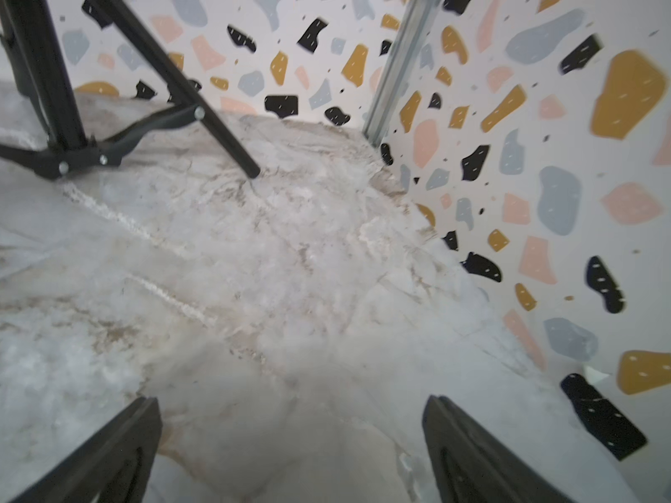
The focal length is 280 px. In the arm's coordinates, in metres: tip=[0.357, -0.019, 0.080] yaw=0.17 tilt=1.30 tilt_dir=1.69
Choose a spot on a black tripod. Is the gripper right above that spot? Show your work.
Black tripod: at (29, 42)
Spot straight below the gripper: (267, 462)
Error right in the image ≈ -0.183 m
Error up in the image ≈ 0.177 m
Image right, in the arm's axes = (cos(yaw), sin(yaw)) = (cos(0.17), sin(0.17)) = (0.986, 0.169)
Image up, in the arm's axes = (-sin(yaw), cos(yaw)) = (-0.169, 0.986)
Move = error right × image right + error up × image up = -0.183 × (0.986, 0.169) + 0.177 × (-0.169, 0.986) = (-0.210, 0.144) m
Target = tip + move = (0.357, -0.019) + (-0.210, 0.144) = (0.147, 0.125) m
Distance to move = √((-0.210)² + 0.144²) = 0.255 m
Lined up (within 0.02 m)? 0.255 ≥ 0.02, so no
